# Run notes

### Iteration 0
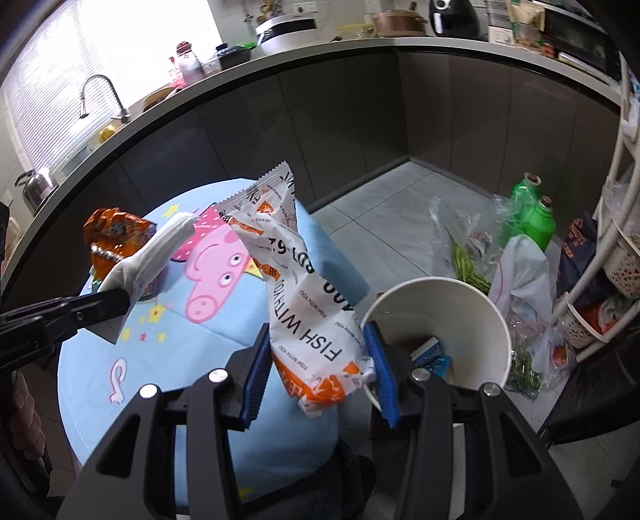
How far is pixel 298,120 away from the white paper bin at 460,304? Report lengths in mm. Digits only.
935

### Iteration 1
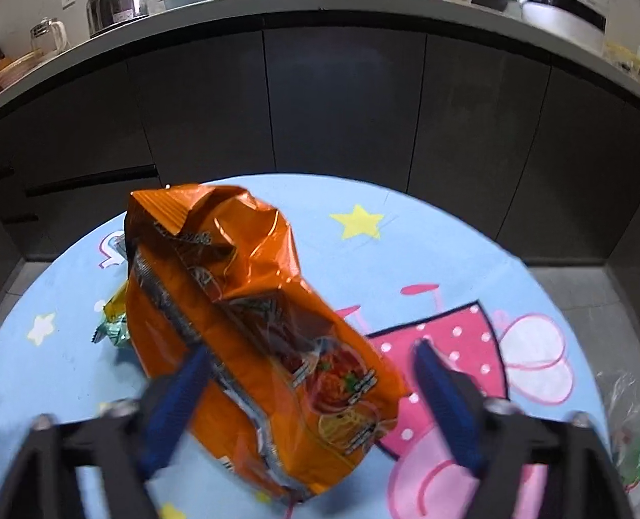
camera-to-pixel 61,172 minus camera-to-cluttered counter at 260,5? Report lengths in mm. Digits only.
267

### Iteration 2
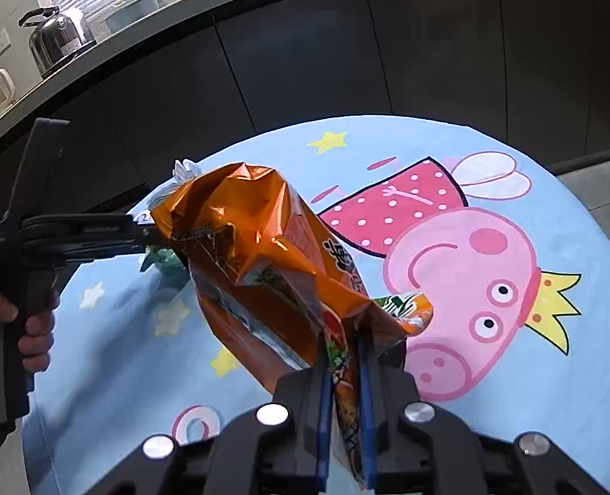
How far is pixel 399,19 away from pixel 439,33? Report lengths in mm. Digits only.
105
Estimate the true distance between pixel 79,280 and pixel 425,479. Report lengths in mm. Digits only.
450
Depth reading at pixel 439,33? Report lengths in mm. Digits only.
729
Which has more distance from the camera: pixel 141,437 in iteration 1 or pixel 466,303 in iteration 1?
pixel 466,303 in iteration 1

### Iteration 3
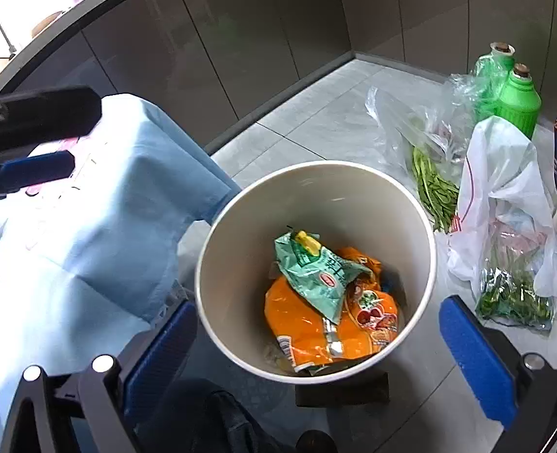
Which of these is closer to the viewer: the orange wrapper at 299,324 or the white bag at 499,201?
orange wrapper
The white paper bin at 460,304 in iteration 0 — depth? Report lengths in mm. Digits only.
308
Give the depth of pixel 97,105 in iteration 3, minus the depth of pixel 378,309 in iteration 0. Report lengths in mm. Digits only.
-218

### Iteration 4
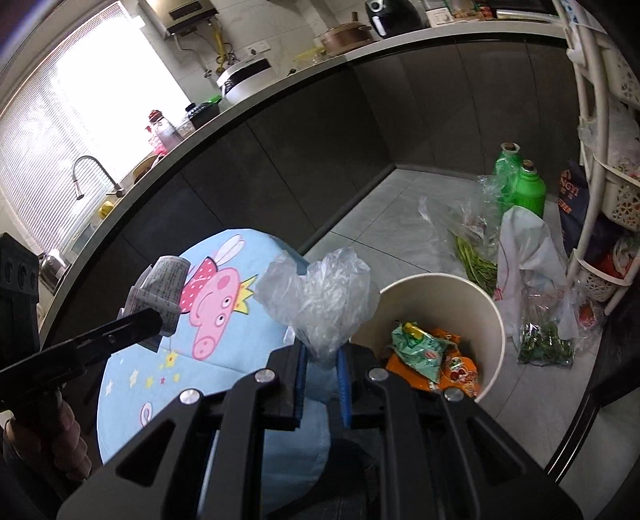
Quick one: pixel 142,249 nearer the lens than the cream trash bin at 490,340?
No.
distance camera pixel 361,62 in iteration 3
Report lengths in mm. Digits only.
1274
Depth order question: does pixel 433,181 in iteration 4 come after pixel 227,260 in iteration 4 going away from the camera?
Yes.
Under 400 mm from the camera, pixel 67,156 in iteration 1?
No.
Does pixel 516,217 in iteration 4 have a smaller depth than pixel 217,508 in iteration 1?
No.
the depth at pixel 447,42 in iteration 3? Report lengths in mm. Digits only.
833
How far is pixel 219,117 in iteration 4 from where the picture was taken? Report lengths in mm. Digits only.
784
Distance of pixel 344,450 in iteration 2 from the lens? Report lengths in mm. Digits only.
108
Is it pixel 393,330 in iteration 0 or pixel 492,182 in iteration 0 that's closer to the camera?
pixel 393,330 in iteration 0
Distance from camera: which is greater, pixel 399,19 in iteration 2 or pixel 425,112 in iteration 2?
pixel 425,112 in iteration 2
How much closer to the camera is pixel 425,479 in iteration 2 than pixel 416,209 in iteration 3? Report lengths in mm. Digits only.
152
